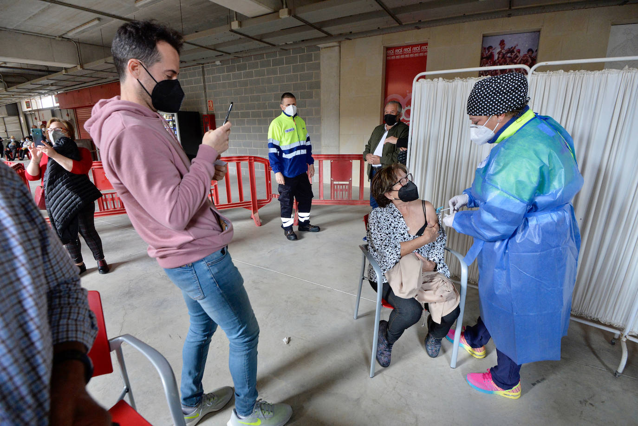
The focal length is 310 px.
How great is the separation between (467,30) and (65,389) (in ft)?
21.1

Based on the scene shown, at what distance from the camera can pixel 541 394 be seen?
67.2 inches

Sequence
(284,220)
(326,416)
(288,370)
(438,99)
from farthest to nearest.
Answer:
(284,220) → (438,99) → (288,370) → (326,416)

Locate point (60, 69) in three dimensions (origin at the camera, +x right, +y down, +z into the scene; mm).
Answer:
(-8892, -4921, 10797)

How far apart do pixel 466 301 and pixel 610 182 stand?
126cm

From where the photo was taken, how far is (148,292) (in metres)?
2.79

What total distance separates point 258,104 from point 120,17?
3.25 m

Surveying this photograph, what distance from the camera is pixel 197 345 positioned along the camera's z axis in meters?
1.42

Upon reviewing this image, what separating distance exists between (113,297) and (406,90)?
583cm

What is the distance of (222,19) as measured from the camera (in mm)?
6711

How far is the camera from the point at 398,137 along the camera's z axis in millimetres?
3492

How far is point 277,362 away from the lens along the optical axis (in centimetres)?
197

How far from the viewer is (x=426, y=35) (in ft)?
18.4

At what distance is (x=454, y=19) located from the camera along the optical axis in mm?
5141

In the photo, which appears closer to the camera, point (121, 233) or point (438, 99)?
point (438, 99)

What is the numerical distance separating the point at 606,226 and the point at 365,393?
1891 millimetres

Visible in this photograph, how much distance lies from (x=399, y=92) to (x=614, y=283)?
16.6 feet

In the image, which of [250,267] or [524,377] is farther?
[250,267]

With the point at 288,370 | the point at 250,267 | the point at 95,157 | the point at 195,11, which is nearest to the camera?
the point at 288,370

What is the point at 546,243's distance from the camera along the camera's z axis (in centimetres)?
141

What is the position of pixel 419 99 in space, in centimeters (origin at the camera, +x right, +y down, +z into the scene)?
(80, -90, 249)

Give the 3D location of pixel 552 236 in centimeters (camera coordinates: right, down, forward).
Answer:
(105, 11, 141)

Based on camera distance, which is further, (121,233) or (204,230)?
(121,233)
